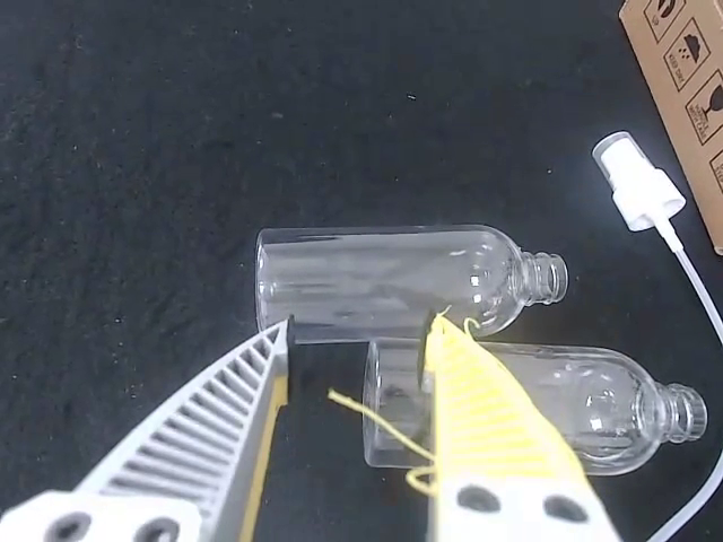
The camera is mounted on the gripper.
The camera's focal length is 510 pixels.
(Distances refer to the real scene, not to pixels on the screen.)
The distance separating the spot at pixel column 412, row 176 and the spot at pixel column 304, row 87 is roughly 0.077 meters.
From the lens, the spot at pixel column 412, row 176 is about 0.243 meters away.
Checking the spot at pixel column 662, row 276 against the spot at pixel column 304, row 87, the one with less depth is the spot at pixel column 662, row 276.
In camera coordinates, the spot at pixel column 360, row 137 has a depth of 0.253 meters.
From where the picture was taken, the spot at pixel column 559, row 217 is about 0.236 meters away.
The estimated depth of the spot at pixel column 111, row 127 from the camera is 0.250 meters.
